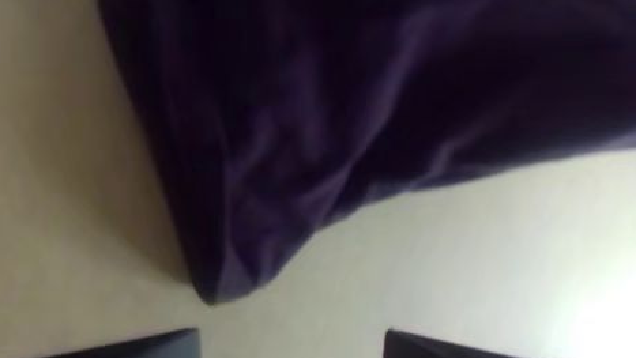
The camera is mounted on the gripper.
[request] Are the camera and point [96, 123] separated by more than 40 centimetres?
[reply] No.
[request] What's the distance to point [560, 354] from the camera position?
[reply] About 37 centimetres from the camera.
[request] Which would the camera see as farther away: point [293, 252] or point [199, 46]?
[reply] Point [293, 252] is more distant.
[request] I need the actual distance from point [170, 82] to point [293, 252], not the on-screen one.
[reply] My estimate is 9 centimetres.
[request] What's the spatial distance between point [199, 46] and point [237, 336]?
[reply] Just about 13 centimetres.
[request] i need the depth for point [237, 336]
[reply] Somewhere near 20 centimetres.
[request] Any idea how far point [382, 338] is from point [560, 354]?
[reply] 24 centimetres
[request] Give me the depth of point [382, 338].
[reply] Looks like 25 centimetres.
